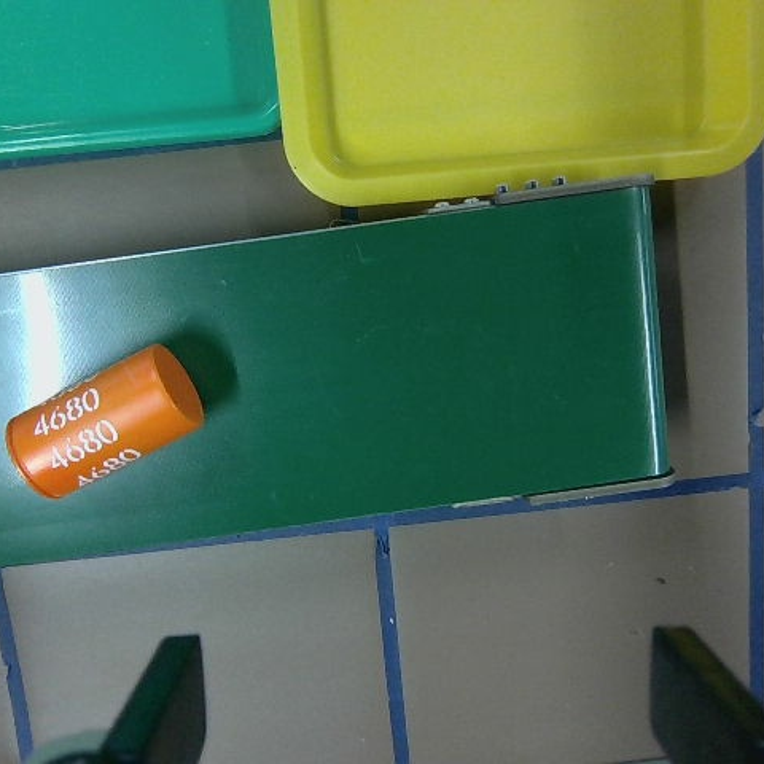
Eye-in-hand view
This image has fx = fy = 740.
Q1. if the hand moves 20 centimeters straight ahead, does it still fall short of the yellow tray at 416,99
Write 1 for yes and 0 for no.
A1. 1

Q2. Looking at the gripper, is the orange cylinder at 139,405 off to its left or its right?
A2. left

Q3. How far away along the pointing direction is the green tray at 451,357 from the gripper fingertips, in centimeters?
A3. 22.6

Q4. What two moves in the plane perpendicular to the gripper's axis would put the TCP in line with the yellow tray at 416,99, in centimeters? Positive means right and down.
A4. (1.5, -18.9)

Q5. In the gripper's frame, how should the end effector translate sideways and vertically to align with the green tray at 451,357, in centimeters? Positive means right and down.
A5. (3.0, -4.6)

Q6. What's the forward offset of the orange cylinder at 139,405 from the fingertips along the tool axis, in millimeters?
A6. 196

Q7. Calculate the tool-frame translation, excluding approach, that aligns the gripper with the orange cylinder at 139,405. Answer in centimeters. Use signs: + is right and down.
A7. (-12.1, -2.5)

